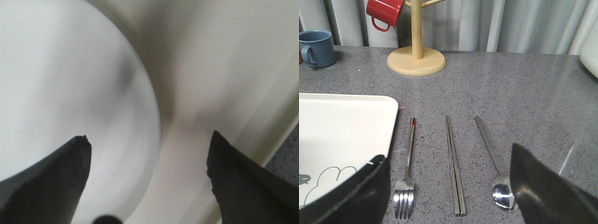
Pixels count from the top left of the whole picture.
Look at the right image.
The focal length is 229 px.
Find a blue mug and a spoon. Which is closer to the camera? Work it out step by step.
Blue mug: at (318, 47), depth: about 51.8 cm
Spoon: at (494, 161), depth: about 35.1 cm
Depths: 35.1 < 51.8
Closer: spoon
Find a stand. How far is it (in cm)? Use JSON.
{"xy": [415, 59], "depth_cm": 58.5}
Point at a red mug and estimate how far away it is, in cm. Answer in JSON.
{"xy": [384, 12], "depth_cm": 50.3}
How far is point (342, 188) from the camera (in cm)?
8.3
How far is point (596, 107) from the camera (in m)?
0.48
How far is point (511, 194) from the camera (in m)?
0.30
